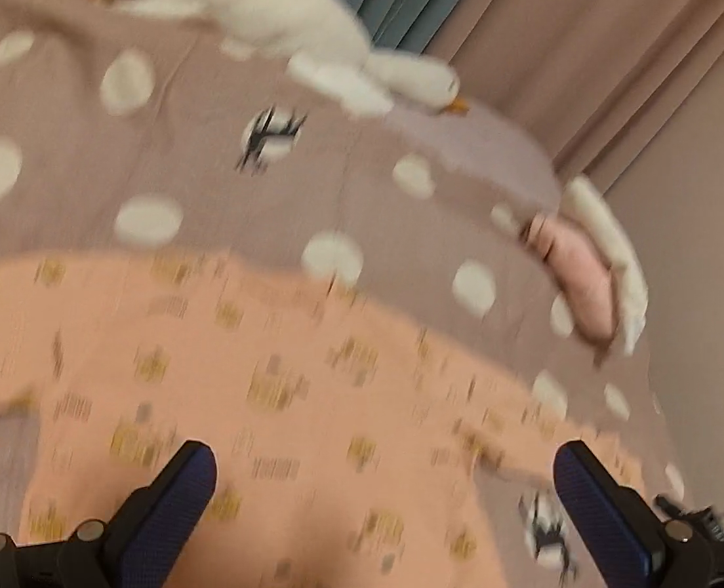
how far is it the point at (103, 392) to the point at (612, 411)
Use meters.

0.652 meters

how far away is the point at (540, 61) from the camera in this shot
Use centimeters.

102.6 centimeters

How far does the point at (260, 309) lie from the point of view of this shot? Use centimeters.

34.9 centimeters

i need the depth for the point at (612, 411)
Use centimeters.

52.5 centimeters

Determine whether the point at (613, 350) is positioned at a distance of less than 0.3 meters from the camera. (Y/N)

N

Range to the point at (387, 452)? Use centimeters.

30.7 centimeters

